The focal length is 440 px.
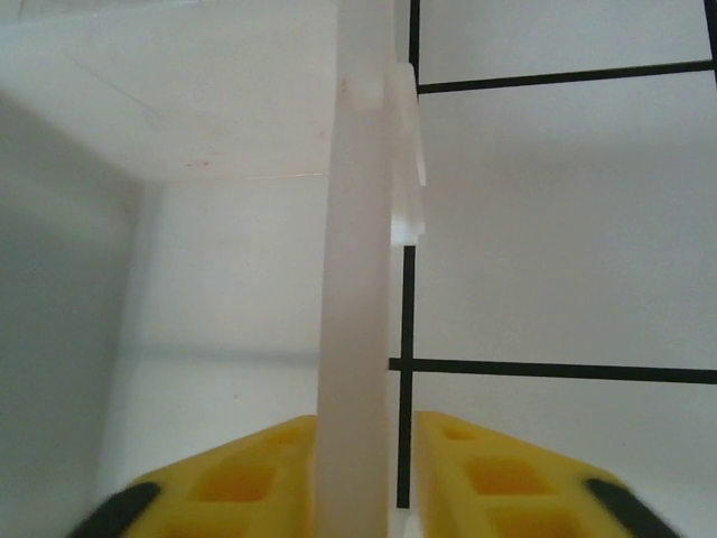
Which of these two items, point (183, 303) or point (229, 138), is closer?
point (229, 138)

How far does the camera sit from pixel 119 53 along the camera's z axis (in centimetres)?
10.4

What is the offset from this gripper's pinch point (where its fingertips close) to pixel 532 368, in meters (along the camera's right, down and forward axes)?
(0.051, -0.006, 0.041)

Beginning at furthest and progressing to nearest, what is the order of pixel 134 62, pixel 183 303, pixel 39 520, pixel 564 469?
pixel 183 303 > pixel 39 520 > pixel 134 62 > pixel 564 469

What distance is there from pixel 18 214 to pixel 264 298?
76 millimetres

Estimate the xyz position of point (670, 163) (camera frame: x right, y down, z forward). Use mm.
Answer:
(100, -35, 140)

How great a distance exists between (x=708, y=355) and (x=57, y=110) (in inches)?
7.83

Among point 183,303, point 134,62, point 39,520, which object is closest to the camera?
point 134,62

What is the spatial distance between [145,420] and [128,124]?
9.8cm

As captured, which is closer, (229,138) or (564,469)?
(564,469)

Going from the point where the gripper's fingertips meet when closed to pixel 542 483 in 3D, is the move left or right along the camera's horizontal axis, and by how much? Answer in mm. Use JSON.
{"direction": "right", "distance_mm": 25}

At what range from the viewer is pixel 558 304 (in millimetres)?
137

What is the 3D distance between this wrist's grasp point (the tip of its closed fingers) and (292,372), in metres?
0.060

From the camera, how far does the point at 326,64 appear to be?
104 millimetres

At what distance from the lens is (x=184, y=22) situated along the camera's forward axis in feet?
0.315

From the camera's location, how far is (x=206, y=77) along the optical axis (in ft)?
0.365

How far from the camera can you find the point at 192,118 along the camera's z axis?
128 millimetres

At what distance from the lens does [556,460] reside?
0.067 m

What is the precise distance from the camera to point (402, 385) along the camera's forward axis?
0.458 ft

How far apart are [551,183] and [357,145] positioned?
9.5 centimetres

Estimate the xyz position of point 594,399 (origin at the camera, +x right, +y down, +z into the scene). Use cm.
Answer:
(6.9, 3.7, 12.8)

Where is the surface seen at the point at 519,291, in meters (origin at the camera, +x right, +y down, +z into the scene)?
(0.051, 0.006, 0.140)

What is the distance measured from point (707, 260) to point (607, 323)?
3.5 cm

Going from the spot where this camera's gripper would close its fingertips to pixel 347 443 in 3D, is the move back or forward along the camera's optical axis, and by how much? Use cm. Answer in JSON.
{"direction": "back", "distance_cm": 2.9}

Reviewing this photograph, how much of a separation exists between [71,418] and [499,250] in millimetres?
147

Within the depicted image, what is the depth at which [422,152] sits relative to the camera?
0.157 m

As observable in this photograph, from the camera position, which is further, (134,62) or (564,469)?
(134,62)
